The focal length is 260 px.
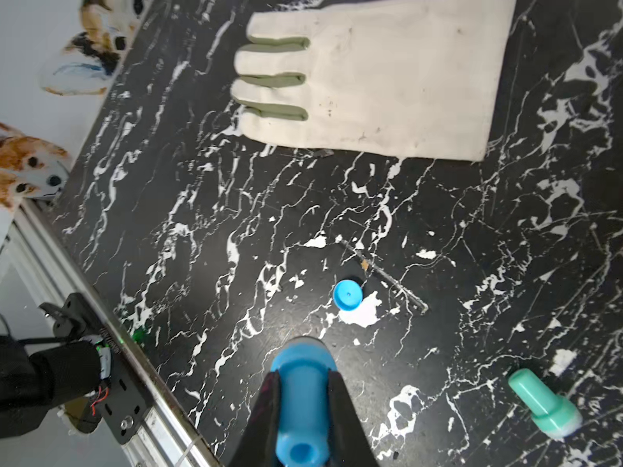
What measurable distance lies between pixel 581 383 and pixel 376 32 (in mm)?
307

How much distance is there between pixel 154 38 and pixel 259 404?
1.497 ft

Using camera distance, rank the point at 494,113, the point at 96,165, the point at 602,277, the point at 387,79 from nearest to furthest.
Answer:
the point at 602,277
the point at 494,113
the point at 387,79
the point at 96,165

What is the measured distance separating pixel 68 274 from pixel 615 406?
2.000ft

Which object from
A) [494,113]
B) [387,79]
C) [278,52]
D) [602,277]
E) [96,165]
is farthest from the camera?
[96,165]

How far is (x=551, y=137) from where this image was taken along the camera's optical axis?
0.662 feet

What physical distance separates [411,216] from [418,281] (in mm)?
52

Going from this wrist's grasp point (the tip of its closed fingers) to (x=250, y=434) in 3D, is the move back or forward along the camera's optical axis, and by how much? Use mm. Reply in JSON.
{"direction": "back", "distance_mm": 31}

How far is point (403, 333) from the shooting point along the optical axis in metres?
0.225

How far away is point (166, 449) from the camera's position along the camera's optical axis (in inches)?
11.80

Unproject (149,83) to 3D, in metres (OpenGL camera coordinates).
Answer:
(-0.221, 0.191, -0.356)

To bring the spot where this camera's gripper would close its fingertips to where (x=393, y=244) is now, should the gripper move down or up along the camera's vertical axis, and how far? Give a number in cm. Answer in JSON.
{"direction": "up", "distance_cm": 4.2}

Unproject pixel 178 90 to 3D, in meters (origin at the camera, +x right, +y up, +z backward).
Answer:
(-0.171, 0.172, -0.336)

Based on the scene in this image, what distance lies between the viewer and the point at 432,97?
226mm

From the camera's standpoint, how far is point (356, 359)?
0.774 feet

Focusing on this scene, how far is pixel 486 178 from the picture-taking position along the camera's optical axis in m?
0.214

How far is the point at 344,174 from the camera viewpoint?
0.253 metres

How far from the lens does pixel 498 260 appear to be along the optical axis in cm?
20.6

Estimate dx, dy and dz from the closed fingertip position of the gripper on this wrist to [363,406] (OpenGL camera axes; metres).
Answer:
(0.047, -0.092, -0.136)

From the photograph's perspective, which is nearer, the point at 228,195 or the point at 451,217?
the point at 451,217

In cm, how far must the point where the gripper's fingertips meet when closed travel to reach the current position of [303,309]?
16.3

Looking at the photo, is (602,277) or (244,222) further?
(244,222)

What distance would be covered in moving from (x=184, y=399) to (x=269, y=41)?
385mm

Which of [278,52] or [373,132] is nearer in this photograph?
[373,132]

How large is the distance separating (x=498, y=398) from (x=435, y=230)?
0.128 metres

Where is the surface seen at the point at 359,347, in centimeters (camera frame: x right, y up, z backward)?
(4.4, -9.6, -23.6)

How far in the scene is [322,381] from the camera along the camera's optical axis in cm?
8.5
